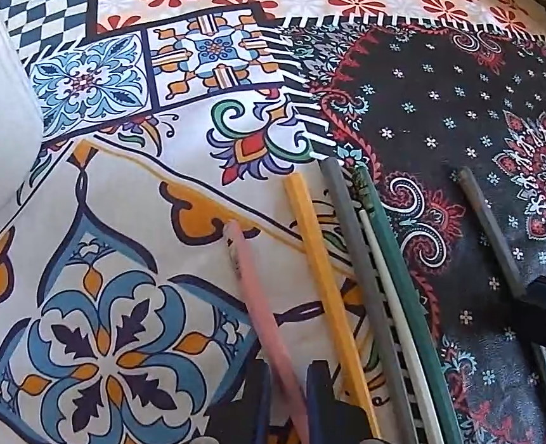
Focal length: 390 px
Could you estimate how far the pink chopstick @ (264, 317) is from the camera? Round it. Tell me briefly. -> The pink chopstick @ (264, 317) is at a depth of 13 cm.
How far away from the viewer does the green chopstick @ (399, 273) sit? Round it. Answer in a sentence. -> From the lens, the green chopstick @ (399, 273) is about 14 cm away.
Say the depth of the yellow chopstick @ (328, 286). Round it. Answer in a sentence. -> The distance from the camera to the yellow chopstick @ (328, 286) comes out to 13 cm.
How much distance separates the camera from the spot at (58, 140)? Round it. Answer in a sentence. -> The picture puts the spot at (58, 140) at a depth of 15 cm.
